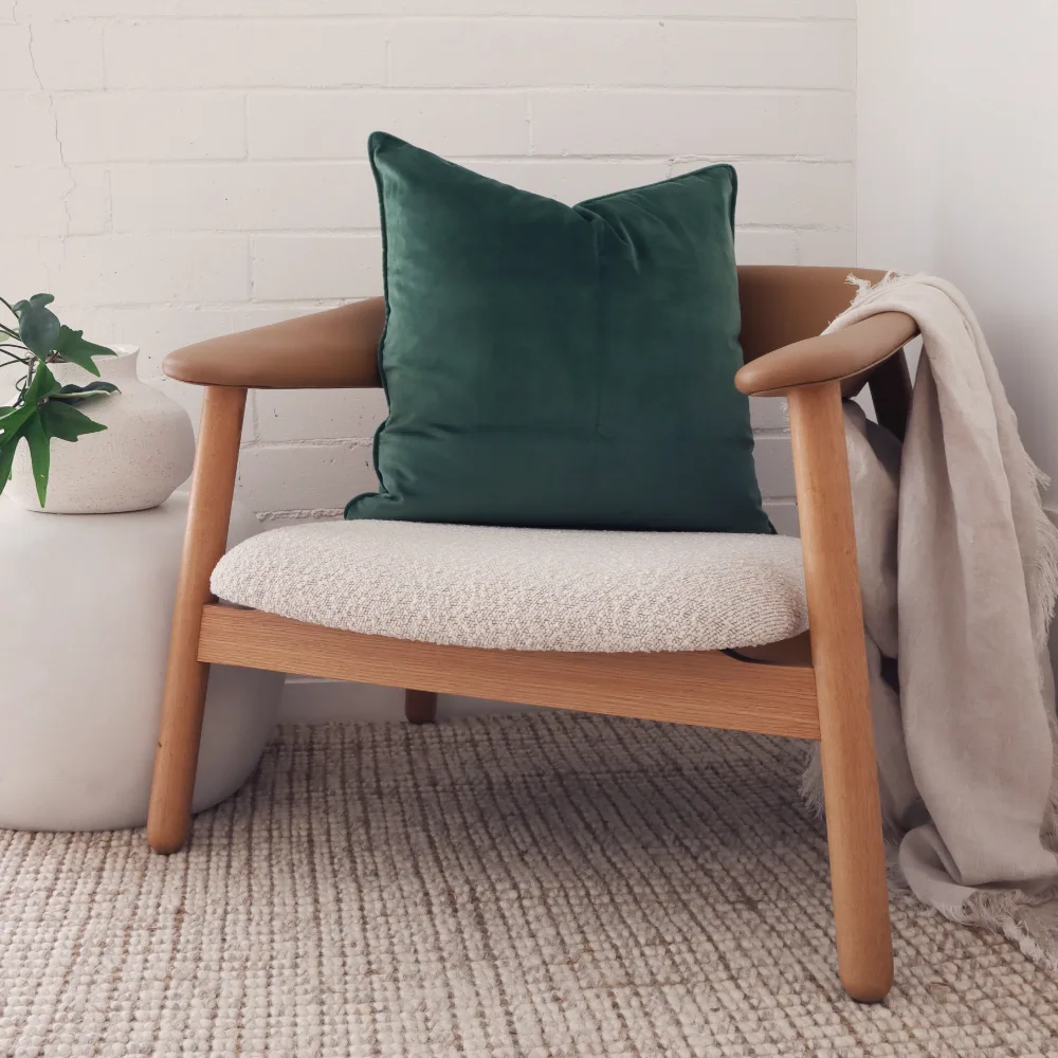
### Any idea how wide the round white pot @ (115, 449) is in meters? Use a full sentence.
To fit around the round white pot @ (115, 449), the fingers should spread 0.21 m.

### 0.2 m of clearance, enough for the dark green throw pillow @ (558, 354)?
No

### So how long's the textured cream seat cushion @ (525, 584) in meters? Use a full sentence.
Lengthwise, the textured cream seat cushion @ (525, 584) comes in at around 0.56 m.

